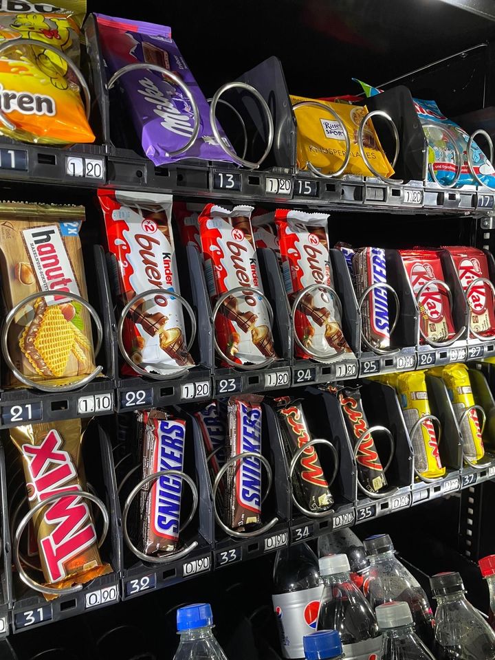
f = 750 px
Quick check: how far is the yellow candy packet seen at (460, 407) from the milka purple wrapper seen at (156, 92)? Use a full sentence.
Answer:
The yellow candy packet seen at (460, 407) and the milka purple wrapper seen at (156, 92) are 0.466 m apart.
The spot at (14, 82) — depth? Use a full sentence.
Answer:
As far as I can tell, the spot at (14, 82) is 0.521 m from the camera.
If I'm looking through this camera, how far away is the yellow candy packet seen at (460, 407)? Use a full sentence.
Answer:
Along the camera's viewing axis, the yellow candy packet seen at (460, 407) is 0.815 m out.
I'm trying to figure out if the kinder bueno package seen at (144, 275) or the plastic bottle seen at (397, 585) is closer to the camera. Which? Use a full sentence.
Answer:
In this photo, of the kinder bueno package seen at (144, 275) and the plastic bottle seen at (397, 585), the one closer to the camera is the kinder bueno package.
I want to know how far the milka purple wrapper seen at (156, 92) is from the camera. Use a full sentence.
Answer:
The estimated depth of the milka purple wrapper seen at (156, 92) from the camera is 0.592 m.
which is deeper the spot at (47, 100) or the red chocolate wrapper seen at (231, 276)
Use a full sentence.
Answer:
In terms of distance to the camera, between the spot at (47, 100) and the red chocolate wrapper seen at (231, 276) the larger belongs to the red chocolate wrapper seen at (231, 276).
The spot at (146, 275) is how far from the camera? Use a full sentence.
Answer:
Seen from the camera, the spot at (146, 275) lies at a depth of 0.602 m.
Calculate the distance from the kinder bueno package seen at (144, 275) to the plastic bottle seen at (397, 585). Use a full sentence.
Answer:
The distance separating the kinder bueno package seen at (144, 275) and the plastic bottle seen at (397, 585) is roughly 0.372 m.
